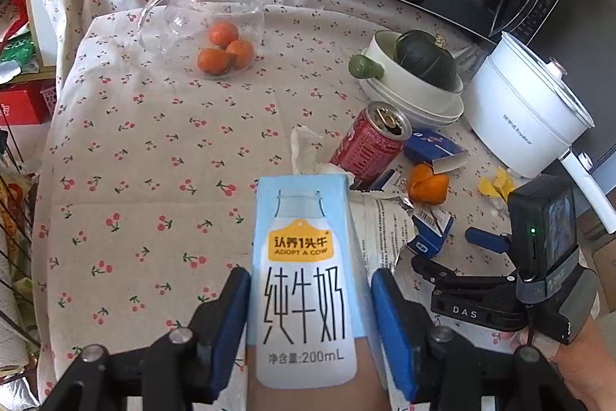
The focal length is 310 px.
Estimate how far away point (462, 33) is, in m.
0.519
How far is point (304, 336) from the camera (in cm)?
9.4
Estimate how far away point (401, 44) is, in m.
0.382
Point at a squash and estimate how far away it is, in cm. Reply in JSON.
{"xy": [419, 53], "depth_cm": 36.7}
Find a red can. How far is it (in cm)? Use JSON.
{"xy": [380, 133], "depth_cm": 25.5}
